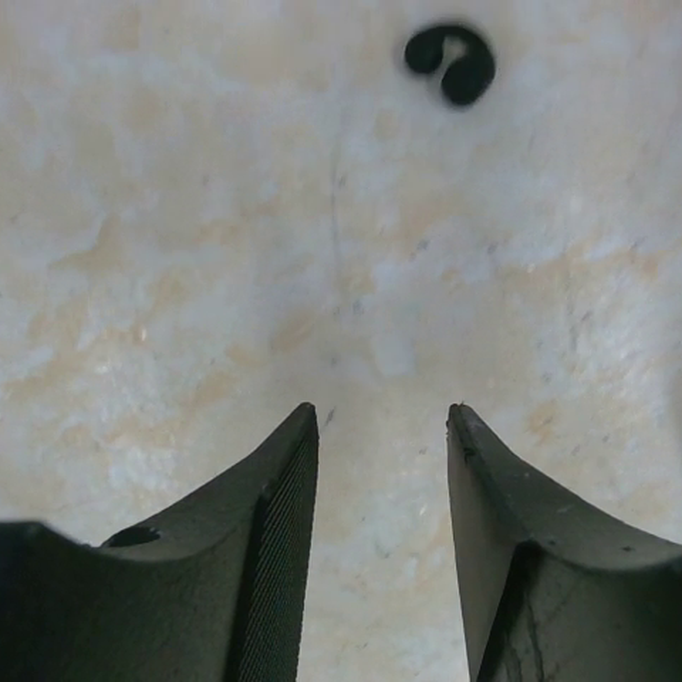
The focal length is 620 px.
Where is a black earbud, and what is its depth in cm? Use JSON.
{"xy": [468, 77], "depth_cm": 18.5}
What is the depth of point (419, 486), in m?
0.213
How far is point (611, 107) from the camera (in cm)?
18.9
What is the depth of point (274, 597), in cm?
8.6
